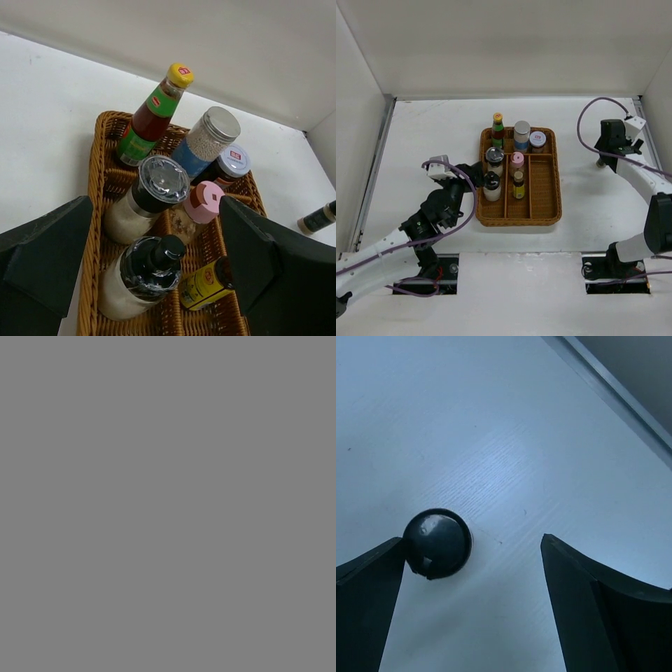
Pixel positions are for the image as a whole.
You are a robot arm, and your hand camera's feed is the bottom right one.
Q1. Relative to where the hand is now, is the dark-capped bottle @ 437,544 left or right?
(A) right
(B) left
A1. B

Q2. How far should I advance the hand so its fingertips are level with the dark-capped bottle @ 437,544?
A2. 0.2 in

